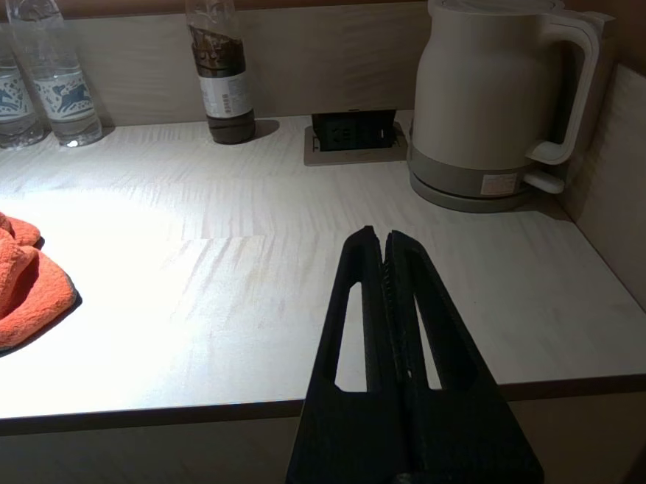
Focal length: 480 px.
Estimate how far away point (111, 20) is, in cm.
63.4
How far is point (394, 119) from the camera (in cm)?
69.6
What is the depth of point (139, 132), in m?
0.71
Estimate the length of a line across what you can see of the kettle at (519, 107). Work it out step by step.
Actual size ≈ 16.7 cm
Opposite edges: (416, 91), (588, 118)
Size in pixels = √((588 - 416)² + (118 - 91)²) = 174 px
